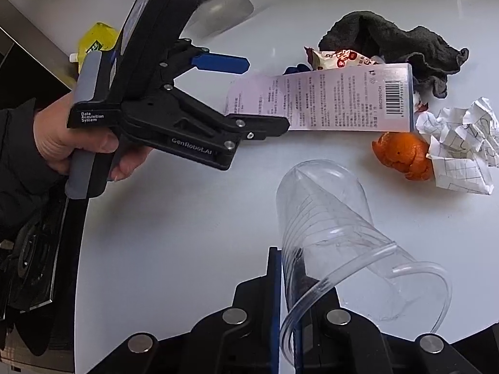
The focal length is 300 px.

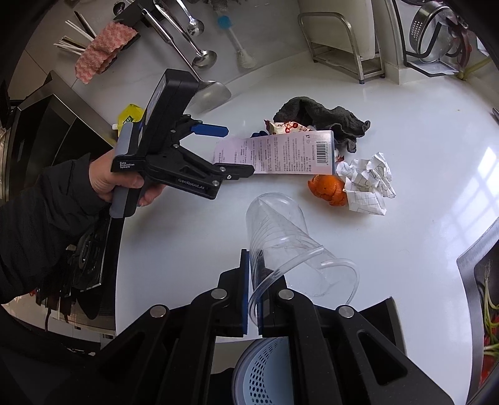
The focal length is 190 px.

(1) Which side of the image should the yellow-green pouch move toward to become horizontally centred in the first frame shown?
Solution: right
